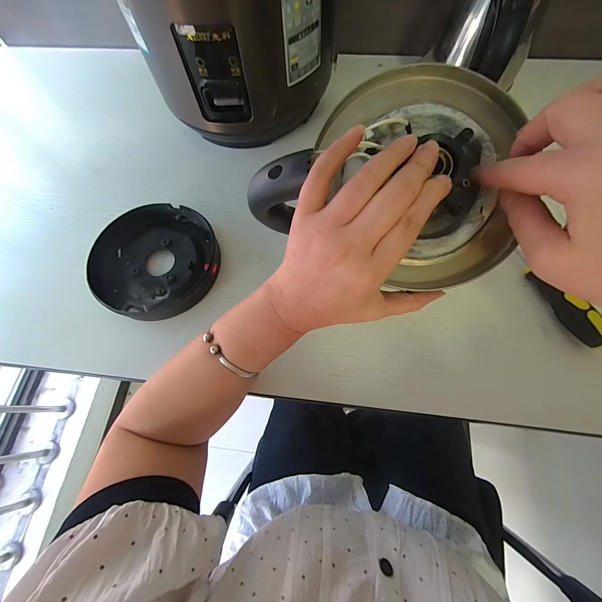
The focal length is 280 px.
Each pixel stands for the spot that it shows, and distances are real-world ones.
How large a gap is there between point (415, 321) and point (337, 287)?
188 millimetres

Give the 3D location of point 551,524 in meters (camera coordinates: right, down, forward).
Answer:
(0.489, 0.436, 0.545)

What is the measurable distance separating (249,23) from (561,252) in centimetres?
38.7

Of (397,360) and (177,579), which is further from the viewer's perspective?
(397,360)

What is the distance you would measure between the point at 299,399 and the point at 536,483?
0.649m

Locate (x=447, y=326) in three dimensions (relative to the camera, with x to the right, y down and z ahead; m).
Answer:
(0.170, 0.030, 0.323)

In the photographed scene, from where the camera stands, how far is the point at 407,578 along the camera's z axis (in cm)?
21.2

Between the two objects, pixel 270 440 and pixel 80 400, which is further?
pixel 80 400

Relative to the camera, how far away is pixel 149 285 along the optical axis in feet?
1.133

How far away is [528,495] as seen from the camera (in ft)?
1.992

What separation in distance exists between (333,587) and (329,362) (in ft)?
0.579

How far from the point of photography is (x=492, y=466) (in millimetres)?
745

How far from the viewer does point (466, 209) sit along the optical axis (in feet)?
0.643

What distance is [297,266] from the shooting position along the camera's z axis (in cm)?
19.2

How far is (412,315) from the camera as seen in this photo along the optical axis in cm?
33.0

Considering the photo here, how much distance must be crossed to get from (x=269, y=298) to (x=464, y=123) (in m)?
0.183

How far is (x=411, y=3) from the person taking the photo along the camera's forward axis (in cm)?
45.4

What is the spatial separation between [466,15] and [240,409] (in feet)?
3.474

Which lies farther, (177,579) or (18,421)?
(18,421)

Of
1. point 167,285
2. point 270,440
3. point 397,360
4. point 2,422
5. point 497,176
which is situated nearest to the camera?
point 497,176

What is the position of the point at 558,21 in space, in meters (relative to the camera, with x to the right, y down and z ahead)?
(0.414, -0.450, 0.448)

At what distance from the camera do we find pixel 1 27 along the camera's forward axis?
1.721 feet

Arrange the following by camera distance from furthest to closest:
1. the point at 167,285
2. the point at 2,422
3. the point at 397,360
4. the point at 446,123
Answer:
the point at 2,422
the point at 167,285
the point at 397,360
the point at 446,123
